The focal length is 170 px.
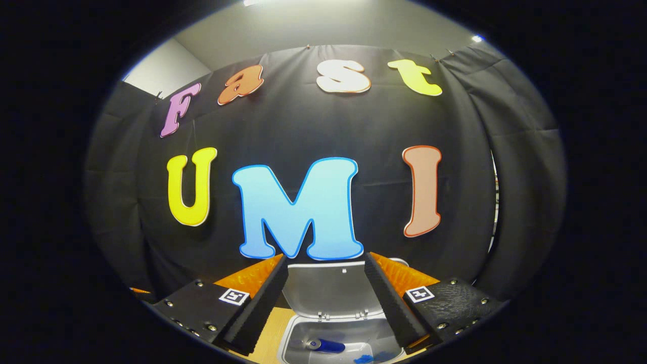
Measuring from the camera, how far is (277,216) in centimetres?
39.5

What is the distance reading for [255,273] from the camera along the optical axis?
9.8 centimetres

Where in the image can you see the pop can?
(322, 345)

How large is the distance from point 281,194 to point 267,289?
0.329 m

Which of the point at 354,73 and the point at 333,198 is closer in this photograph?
the point at 333,198

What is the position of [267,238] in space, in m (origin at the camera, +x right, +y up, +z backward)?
(-0.154, -0.159, -0.398)

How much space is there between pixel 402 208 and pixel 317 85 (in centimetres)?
50.4

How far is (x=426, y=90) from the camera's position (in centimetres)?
41.1

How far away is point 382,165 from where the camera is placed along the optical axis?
401 mm

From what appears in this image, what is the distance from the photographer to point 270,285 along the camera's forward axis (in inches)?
3.49

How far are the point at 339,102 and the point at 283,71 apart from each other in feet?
0.933

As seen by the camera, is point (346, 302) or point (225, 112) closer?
point (346, 302)

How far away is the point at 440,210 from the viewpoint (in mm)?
408

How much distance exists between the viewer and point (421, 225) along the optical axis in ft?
1.321

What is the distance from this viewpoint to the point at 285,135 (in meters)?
0.418

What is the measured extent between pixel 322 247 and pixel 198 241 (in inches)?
18.07

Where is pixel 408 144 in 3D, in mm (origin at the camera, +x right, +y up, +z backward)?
(243, 137, -403)
